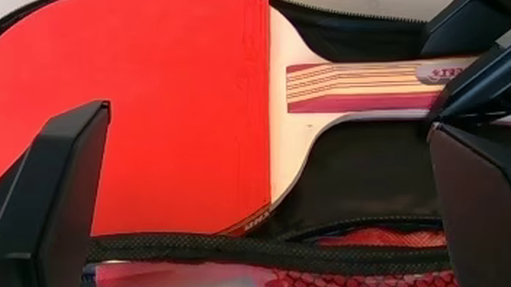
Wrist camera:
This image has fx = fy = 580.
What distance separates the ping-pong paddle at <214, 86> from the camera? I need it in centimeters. ~25.6 centimeters
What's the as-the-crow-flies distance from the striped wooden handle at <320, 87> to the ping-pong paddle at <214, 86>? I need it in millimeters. ~46 millimeters
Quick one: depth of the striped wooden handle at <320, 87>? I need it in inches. ~9.8 inches
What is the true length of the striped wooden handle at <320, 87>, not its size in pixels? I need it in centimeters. ~6.6 centimeters
